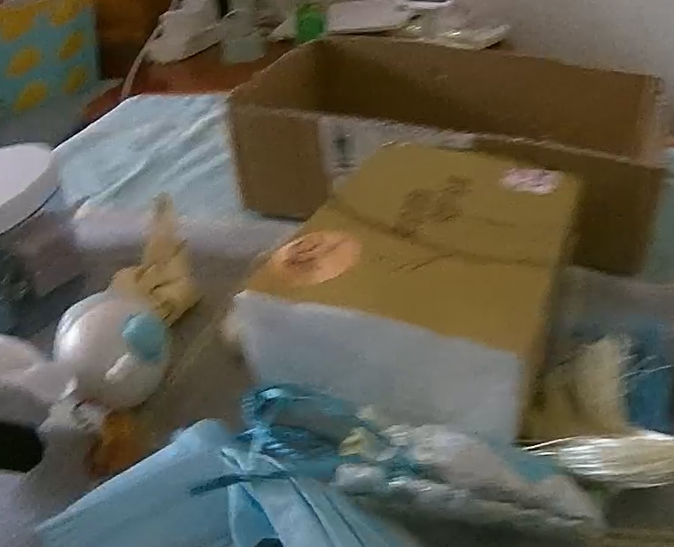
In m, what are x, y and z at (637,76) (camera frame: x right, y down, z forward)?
(0.178, -0.129, 0.366)

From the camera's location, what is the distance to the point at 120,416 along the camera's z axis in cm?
23.6

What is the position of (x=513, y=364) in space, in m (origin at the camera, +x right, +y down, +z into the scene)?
(0.050, 0.025, 0.182)

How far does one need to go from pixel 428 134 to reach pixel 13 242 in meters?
0.200

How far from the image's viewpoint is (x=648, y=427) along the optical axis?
20.2 cm

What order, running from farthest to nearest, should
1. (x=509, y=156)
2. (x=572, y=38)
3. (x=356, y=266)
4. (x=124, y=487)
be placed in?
1. (x=572, y=38)
2. (x=509, y=156)
3. (x=356, y=266)
4. (x=124, y=487)

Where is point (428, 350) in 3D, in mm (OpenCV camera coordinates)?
(27, 22, 192)

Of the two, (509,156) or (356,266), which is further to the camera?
(509,156)

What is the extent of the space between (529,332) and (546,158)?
12.5cm

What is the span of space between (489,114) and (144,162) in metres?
0.242

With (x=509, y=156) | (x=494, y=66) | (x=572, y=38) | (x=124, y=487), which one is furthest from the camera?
(x=572, y=38)

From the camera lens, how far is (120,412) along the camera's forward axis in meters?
0.236

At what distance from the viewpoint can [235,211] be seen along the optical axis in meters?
0.387

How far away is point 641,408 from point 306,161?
0.675 feet

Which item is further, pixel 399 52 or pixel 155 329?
pixel 399 52

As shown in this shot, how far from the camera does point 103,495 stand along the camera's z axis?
0.547ft

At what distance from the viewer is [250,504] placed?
0.151m

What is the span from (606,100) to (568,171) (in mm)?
134

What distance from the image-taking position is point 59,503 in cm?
21.8

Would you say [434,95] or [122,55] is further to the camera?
[122,55]

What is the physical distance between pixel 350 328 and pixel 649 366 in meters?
0.113

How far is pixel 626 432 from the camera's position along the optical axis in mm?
194

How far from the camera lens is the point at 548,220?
0.238m
